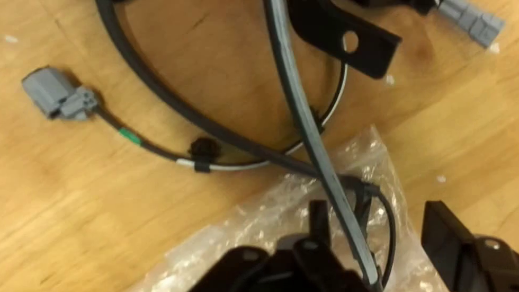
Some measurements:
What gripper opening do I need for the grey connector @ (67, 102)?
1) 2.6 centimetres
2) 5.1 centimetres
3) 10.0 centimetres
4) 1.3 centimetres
1)
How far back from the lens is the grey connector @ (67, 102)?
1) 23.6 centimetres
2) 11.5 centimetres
1)
